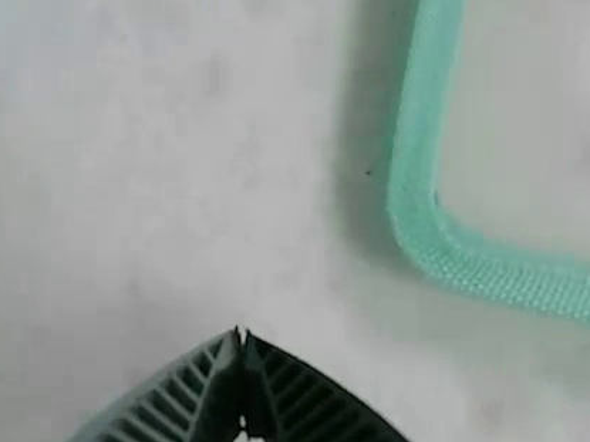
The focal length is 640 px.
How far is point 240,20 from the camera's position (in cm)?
18.3

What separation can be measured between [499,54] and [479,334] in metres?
0.08

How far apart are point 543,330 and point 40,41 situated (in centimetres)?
15.9

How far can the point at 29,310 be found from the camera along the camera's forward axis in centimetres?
17.4

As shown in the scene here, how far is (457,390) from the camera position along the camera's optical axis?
0.17 m

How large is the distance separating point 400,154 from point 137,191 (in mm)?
73

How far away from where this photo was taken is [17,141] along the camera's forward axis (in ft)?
0.59

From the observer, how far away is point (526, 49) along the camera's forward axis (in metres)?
0.18

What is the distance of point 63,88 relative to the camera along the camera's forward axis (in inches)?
7.16

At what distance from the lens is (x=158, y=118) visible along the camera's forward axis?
18.0 cm

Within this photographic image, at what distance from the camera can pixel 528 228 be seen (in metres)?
0.17

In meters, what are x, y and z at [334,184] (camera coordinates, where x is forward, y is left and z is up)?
(0.176, -0.011, 0.010)

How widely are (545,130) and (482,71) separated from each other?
0.02m

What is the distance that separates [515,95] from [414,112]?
0.03 m

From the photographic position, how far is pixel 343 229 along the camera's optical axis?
174mm

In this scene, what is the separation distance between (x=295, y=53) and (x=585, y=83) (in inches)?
3.13

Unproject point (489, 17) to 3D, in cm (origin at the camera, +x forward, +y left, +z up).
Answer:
(17.9, -5.4, 5.6)

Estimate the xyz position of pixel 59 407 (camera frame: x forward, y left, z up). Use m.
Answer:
(0.171, 0.063, -0.050)
